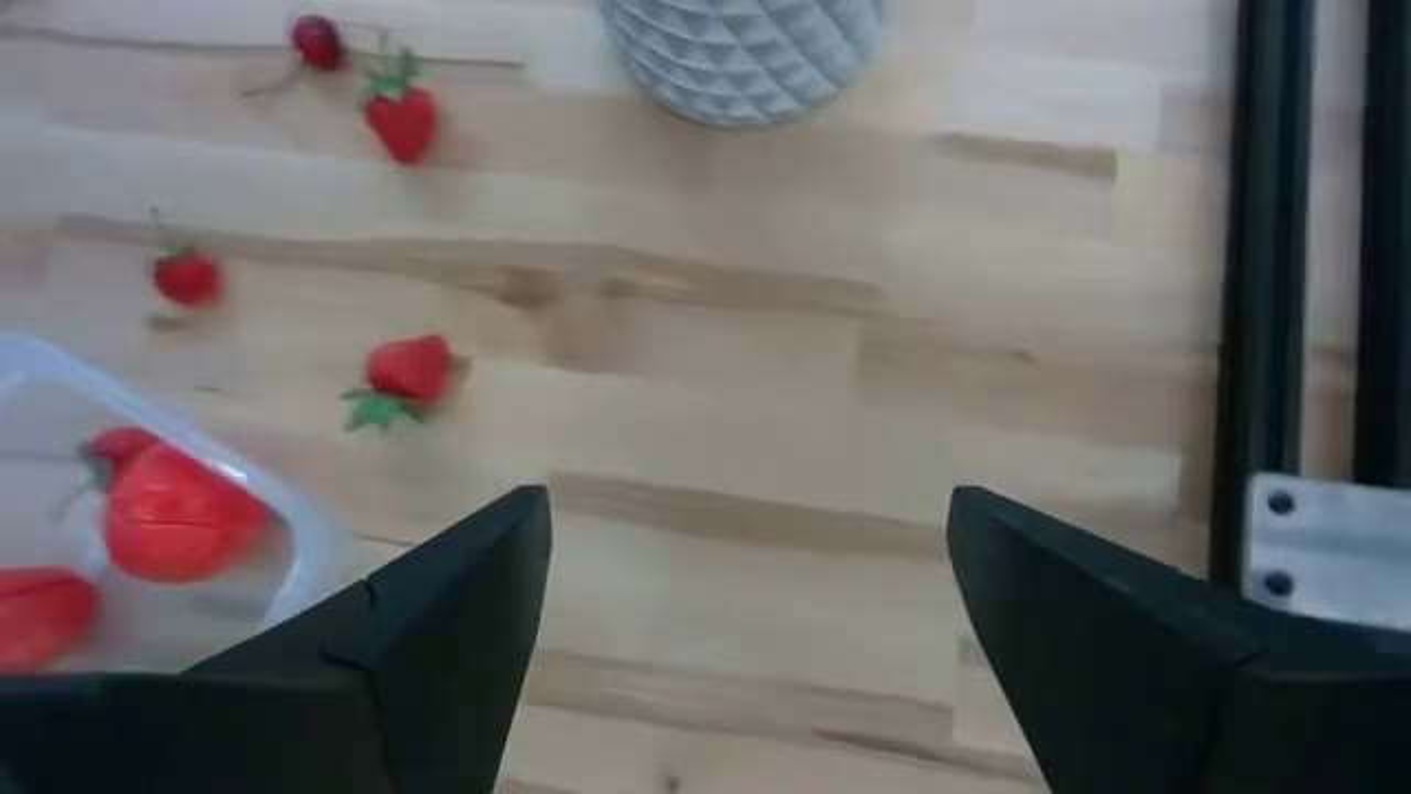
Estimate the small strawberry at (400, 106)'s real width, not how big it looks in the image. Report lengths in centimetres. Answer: 2.9 centimetres
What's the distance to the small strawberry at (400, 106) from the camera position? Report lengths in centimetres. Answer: 31.9 centimetres
